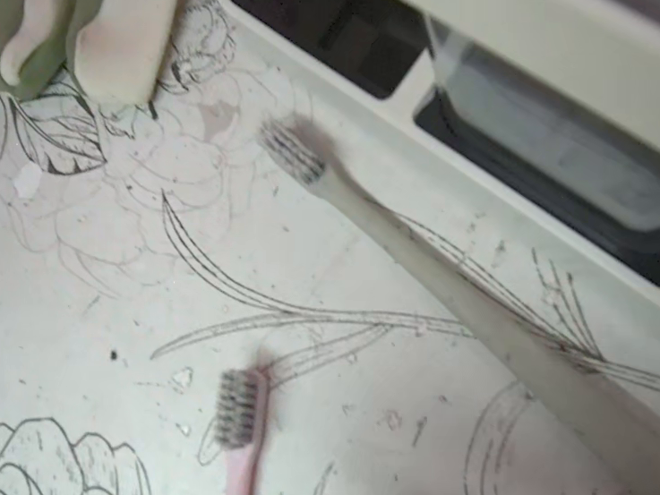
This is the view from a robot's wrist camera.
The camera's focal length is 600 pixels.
excess range of the spot at pixel column 13, row 420 relative to the spot at pixel column 236, row 445 (m) = 0.035
straight-line distance the spot at pixel column 13, row 420 to the spot at pixel column 182, row 195 (m) = 0.087
farther one between the spot at pixel column 68, row 263 and the spot at pixel column 440, row 339 = spot at pixel column 68, row 263
the spot at pixel column 10, row 189 distance from lens (m) = 0.211
distance camera to the spot at pixel column 391, row 185 (m) = 0.172
camera depth of the spot at pixel column 182, row 195 (m) = 0.191
